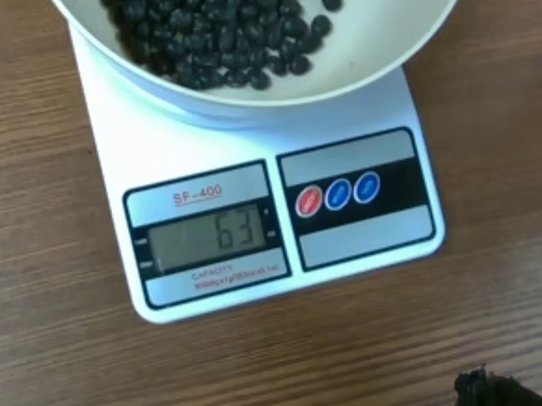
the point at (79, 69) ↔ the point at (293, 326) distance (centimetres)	16.5
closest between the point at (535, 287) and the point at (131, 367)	point at (131, 367)
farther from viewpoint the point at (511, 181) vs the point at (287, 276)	point at (511, 181)
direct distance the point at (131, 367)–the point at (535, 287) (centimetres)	20.5
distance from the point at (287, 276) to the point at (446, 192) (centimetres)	9.8
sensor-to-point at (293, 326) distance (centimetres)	29.6
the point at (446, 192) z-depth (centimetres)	32.2
